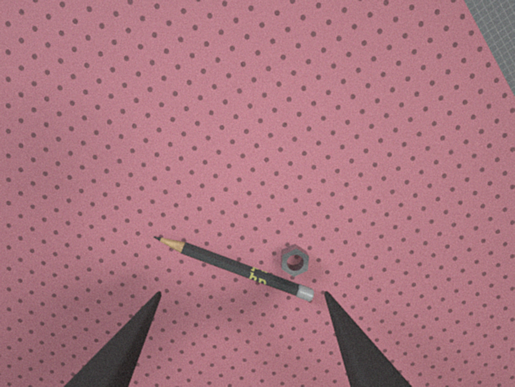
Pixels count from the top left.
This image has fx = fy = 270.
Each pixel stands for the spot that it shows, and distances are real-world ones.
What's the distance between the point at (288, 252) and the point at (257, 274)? Approximately 2.3 centimetres.
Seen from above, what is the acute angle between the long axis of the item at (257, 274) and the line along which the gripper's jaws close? Approximately 21°.
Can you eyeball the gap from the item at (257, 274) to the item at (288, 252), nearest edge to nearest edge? Approximately 0.5 centimetres.
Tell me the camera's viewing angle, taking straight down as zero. Approximately 10°.
